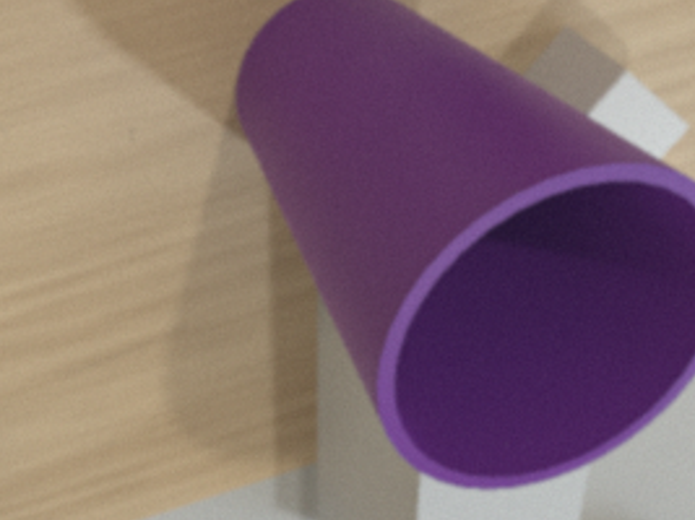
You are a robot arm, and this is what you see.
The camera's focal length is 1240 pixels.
> Report the depth value at the cube at (605, 92). [mm]
299 millimeters
> How far does the cube at (605, 92) sit from the cup at (527, 300)? [mm]
62 millimeters
> For this photo, is the cup at (527, 300) or the point at (352, 419) closer to the camera?
The cup at (527, 300)
> Need to know the nearer one: the point at (3, 435) or the point at (475, 146).
The point at (475, 146)
> Estimate the distance that separates the point at (89, 500) and the point at (352, 419). [mm]
80 millimeters
> How far do you reckon the point at (350, 453) is from the point at (118, 198)? [mm]
97 millimeters
> Is the point at (89, 500) nearer to the point the photo was taken from than the point at (503, 201)? Reply YES or NO.
NO
